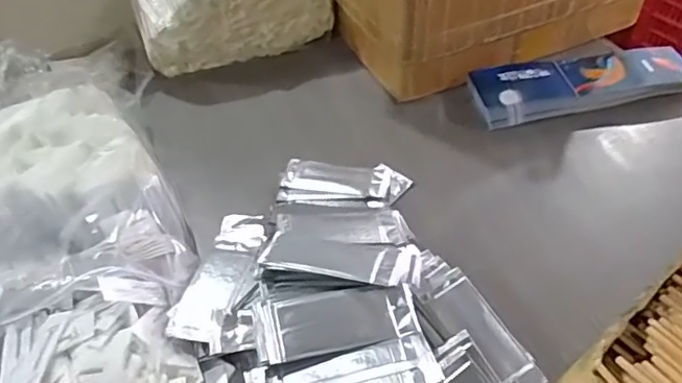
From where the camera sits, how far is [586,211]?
1.994 ft

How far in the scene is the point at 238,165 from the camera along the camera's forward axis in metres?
0.70

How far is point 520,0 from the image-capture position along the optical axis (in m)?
0.72

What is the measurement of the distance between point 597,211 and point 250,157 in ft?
1.30

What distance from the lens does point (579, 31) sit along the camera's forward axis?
2.638 feet

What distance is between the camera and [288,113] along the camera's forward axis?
76.1cm

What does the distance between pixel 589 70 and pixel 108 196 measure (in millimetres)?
596

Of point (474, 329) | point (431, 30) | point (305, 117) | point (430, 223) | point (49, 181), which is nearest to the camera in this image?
point (474, 329)

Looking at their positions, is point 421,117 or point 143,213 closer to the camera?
point 143,213

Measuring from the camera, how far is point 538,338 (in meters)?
0.53

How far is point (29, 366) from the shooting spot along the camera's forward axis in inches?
19.93

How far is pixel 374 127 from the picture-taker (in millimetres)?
733

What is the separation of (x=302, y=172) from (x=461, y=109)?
0.23 metres

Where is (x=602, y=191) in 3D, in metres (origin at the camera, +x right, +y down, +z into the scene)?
(0.278, -0.001, 0.626)

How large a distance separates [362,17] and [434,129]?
0.17 m

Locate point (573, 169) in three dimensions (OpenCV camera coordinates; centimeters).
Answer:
(25.6, -2.5, 64.5)

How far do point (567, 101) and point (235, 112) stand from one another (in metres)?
0.42

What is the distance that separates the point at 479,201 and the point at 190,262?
309 mm

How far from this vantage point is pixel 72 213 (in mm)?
563

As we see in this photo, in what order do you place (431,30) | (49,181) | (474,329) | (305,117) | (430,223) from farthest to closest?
(305,117)
(431,30)
(430,223)
(49,181)
(474,329)

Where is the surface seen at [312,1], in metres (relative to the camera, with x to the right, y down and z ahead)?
(-0.039, -0.262, 0.796)

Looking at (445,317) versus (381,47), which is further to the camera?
(381,47)

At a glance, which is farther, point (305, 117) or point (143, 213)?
point (305, 117)
